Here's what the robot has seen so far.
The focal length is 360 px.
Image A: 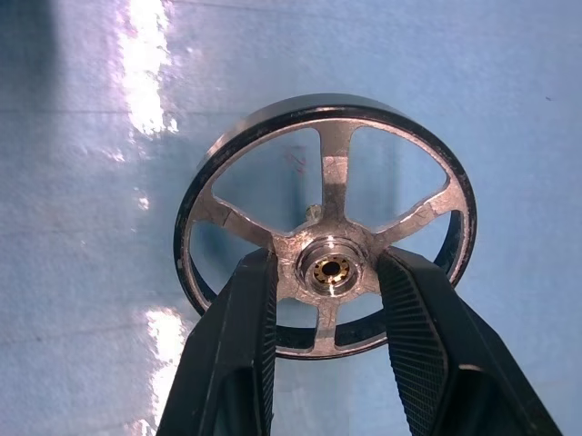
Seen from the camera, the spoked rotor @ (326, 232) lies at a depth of 9.5cm.
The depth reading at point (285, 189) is 15.3cm.
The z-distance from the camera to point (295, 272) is 9.9cm.
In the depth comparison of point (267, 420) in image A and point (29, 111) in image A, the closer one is point (267, 420) in image A.
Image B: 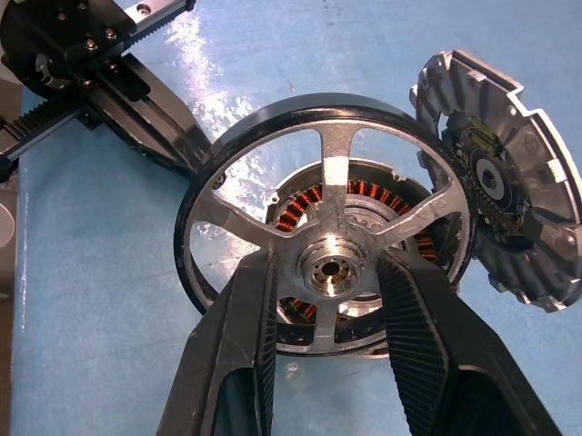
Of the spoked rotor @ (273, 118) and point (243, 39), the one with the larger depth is point (243, 39).
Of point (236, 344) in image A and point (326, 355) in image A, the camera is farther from point (326, 355) in image A.
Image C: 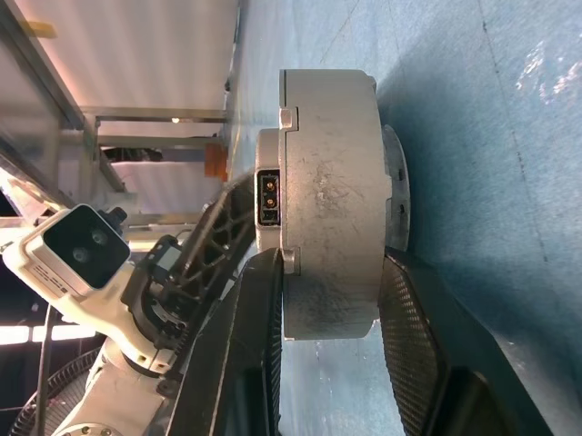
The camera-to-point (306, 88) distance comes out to 10.3cm.
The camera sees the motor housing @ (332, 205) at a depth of 8.9cm.
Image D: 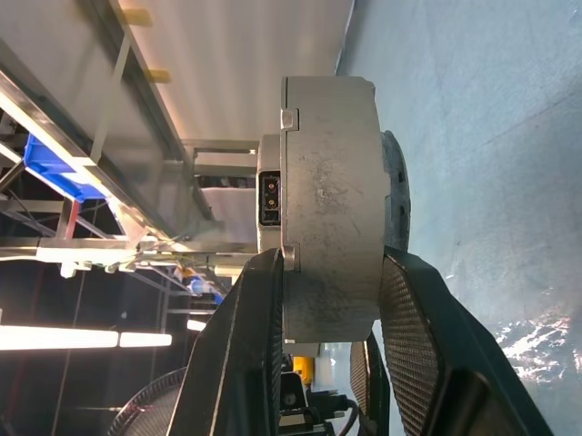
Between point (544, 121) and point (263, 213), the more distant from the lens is point (544, 121).
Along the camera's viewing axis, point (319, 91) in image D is 10.7cm out.
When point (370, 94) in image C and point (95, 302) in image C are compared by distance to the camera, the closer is point (370, 94) in image C.
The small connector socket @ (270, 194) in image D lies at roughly 10.7cm from the camera.
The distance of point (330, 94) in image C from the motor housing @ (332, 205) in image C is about 3.4cm.
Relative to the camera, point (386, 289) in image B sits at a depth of 8.8cm.
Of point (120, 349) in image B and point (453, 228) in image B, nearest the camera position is point (453, 228) in image B.
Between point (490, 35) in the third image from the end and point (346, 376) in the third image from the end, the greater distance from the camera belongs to point (490, 35) in the third image from the end.
